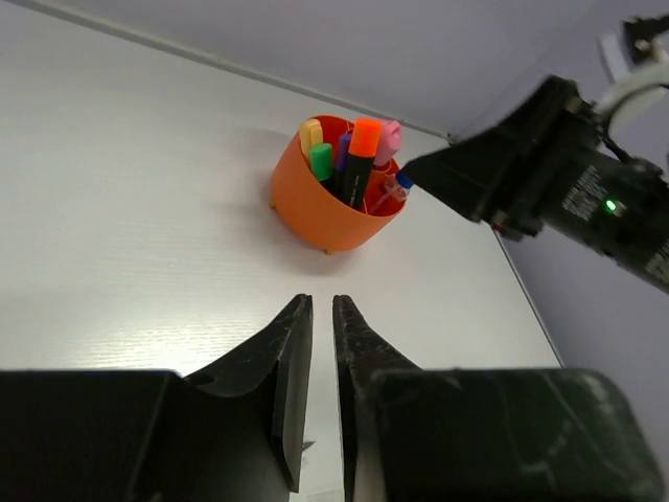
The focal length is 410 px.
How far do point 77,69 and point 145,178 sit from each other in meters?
0.15

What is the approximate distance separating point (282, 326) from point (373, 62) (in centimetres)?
68.9

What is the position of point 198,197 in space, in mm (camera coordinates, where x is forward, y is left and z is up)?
(442, 151, 65)

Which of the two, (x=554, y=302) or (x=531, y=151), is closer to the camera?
(x=531, y=151)

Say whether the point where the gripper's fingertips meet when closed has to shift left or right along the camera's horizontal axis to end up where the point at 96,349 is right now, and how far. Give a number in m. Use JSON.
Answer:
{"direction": "left", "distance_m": 0.180}

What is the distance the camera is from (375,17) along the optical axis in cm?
62.1

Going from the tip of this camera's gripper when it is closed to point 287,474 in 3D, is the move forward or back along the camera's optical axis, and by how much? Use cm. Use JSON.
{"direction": "back", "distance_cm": 5.7}

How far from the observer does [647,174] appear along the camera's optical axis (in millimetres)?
236

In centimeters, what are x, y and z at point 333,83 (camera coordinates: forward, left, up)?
(71.0, 0.6, 30.2)

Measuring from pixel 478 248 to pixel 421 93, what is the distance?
32.1 cm

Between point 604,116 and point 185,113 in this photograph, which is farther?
point 185,113

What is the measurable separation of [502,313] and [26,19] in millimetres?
722

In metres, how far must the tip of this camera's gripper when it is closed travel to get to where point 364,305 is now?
0.35

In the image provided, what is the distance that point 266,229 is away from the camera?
47.0cm

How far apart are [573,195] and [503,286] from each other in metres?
0.47

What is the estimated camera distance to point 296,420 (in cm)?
10.9

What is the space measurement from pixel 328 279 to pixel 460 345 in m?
0.21

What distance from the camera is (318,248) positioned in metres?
0.50

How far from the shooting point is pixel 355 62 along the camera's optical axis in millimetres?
685

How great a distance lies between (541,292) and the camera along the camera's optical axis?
0.75 m

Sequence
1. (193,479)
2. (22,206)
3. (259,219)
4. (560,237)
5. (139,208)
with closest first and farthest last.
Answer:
(193,479) → (22,206) → (139,208) → (259,219) → (560,237)

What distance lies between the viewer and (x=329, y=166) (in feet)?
1.38

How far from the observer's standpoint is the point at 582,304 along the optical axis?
0.70m

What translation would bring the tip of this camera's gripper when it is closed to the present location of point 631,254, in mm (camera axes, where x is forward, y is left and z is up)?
(88, -179, 18)

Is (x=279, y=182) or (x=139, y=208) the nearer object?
(x=139, y=208)

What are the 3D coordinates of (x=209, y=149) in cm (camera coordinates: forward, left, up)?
(48.6, 15.2, 12.9)

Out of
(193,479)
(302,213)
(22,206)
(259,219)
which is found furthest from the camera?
(259,219)
